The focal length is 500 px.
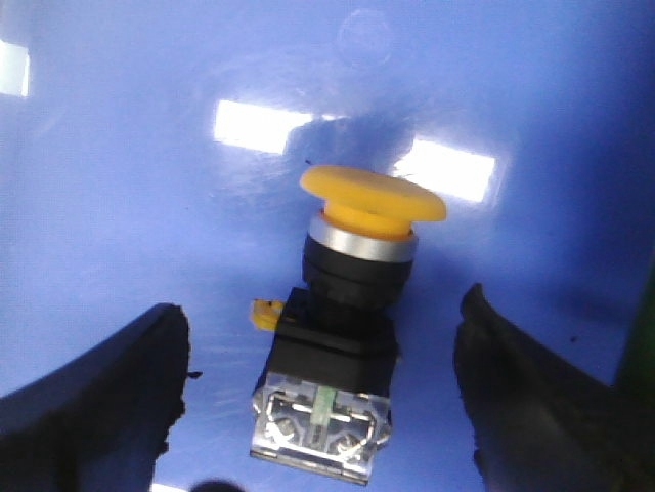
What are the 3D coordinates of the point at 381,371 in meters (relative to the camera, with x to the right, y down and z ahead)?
(0.013, 0.038, 0.128)

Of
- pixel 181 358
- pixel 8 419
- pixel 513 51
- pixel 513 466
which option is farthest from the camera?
pixel 513 51

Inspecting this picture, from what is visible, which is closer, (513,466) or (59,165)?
(513,466)

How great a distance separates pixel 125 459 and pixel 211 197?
0.262 feet

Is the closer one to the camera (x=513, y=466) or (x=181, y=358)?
(x=513, y=466)

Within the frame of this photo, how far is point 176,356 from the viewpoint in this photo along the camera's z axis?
11.2 centimetres

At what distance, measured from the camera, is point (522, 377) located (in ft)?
0.280

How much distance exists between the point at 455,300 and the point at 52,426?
112mm

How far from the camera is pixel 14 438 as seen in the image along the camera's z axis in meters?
0.062

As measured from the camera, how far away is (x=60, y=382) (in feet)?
0.255

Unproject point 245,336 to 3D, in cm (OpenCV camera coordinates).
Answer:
(-2.6, 3.5, 15.6)

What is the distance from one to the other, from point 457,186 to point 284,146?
0.052m

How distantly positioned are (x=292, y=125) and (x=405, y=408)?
0.305 feet

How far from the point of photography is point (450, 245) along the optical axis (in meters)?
0.148

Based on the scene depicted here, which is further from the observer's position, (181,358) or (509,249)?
(509,249)

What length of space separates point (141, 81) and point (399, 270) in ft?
0.304

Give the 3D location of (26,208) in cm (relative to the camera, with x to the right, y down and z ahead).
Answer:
(-9.2, -0.4, 15.5)

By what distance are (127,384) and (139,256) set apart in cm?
7.4

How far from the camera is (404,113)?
14.4 centimetres

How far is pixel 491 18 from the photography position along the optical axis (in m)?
0.139

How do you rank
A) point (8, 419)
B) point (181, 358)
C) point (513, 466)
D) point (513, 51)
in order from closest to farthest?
1. point (8, 419)
2. point (513, 466)
3. point (181, 358)
4. point (513, 51)

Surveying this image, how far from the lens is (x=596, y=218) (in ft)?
0.475

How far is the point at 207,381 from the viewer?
6.27 inches
